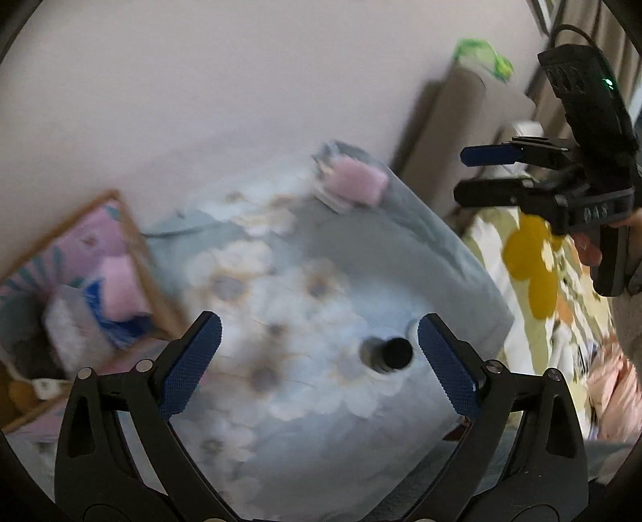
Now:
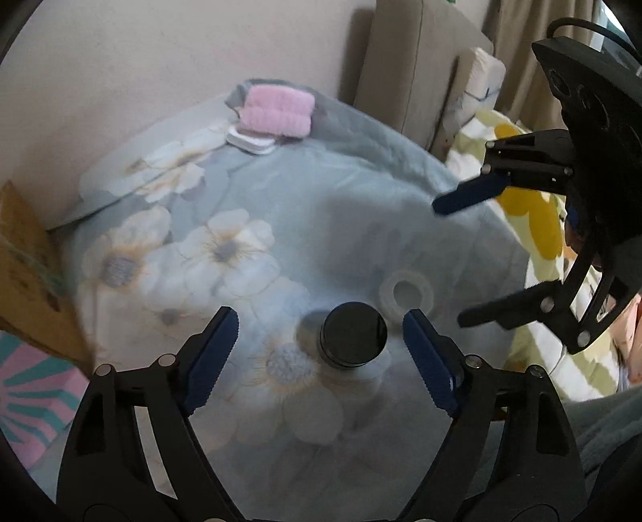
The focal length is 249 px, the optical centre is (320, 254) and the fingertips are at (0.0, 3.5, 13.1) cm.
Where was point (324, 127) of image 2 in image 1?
[391, 202]
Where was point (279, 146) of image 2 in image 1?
[354, 209]
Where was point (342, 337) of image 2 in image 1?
[386, 353]
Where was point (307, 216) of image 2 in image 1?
[372, 273]
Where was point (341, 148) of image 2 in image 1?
[399, 220]
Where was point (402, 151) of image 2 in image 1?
[442, 235]
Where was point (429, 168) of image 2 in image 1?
[458, 250]
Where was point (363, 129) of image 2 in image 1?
[417, 211]
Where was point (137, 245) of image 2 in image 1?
[245, 271]
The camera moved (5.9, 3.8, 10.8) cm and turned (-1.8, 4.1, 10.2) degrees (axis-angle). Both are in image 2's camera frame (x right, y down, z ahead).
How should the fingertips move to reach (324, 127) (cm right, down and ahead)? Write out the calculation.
Same point in image 1: (391, 202)
Lens distortion: too large to triangulate
Depth by eye ≈ 26.1 cm
Right of the camera ≈ 0.5 cm
Down from the camera ≈ -14.7 cm
Offset = (right, down, depth) - fingertips = (0.5, -14.7, 26.1) - (0.0, 3.5, 13.1) = (0.5, -18.2, 13.0) cm
Between the fingers? no
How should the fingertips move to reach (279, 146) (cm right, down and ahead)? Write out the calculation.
Same point in image 1: (354, 209)
Lens distortion: too large to triangulate
Depth by eye ≈ 26.7 cm
Right of the camera ≈ -4.8 cm
Down from the camera ≈ -12.5 cm
Offset = (right, down, depth) - fingertips = (-4.8, -12.5, 26.7) - (0.0, 3.5, 13.1) = (-4.8, -16.0, 13.6) cm
Between the fingers? no
